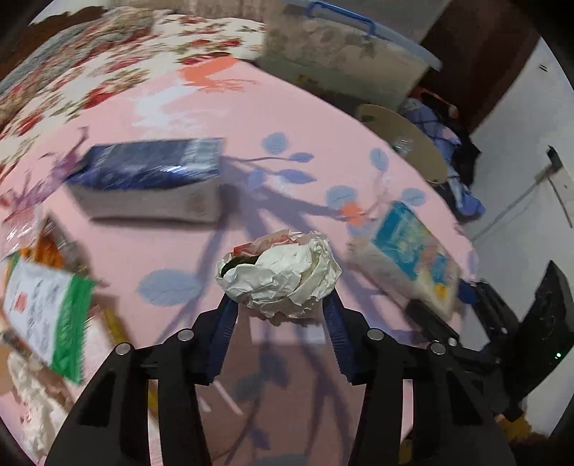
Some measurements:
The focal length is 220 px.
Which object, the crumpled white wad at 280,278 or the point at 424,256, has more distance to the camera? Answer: point at 424,256
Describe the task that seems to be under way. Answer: A gripper seems to be picking up discarded packaging and litter from a bed.
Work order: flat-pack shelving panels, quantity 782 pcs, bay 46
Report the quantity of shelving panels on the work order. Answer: 782 pcs
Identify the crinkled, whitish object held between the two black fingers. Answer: It looks like a crumpled wrapper or piece of plastic packaging.
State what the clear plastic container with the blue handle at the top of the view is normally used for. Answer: Storing or carrying things
